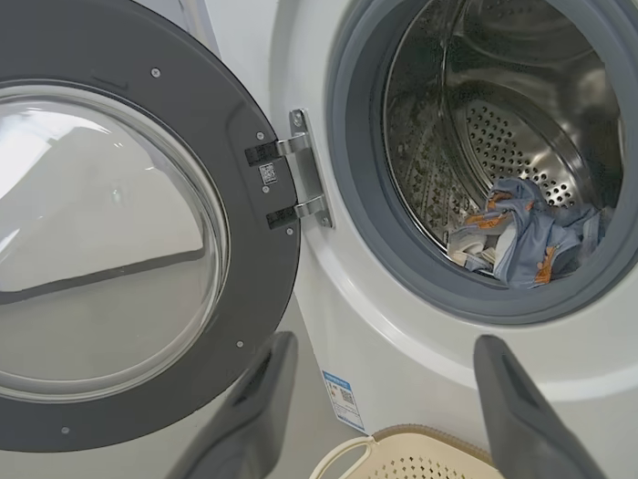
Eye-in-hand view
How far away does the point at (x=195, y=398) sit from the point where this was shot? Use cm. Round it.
52
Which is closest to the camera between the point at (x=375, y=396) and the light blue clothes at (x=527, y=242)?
light blue clothes at (x=527, y=242)
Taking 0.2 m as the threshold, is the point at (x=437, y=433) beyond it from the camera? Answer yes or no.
yes
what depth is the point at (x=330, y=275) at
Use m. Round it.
0.56
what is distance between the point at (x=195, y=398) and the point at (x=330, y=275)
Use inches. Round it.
8
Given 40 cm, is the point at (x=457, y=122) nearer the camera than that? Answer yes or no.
no
